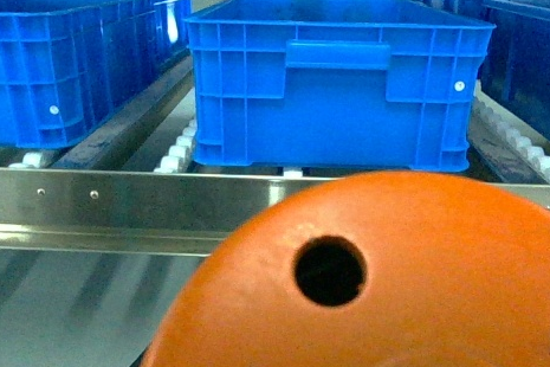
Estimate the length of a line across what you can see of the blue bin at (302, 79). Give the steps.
True size ~ 29.3 cm
Edge pixels: (195, 77), (473, 84)
Size in pixels = sqrt((473 - 195)**2 + (84 - 77)**2) = 278 px
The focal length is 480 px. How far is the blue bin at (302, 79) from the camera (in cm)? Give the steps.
Depth = focal length * true size / size in pixels = 480 * 29.3 / 278 = 50.6 cm
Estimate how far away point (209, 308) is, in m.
0.07
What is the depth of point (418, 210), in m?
0.08
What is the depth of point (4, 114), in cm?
56.3
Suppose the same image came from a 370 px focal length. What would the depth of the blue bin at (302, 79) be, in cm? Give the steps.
Depth = focal length * true size / size in pixels = 370 * 29.3 / 278 = 39.0 cm
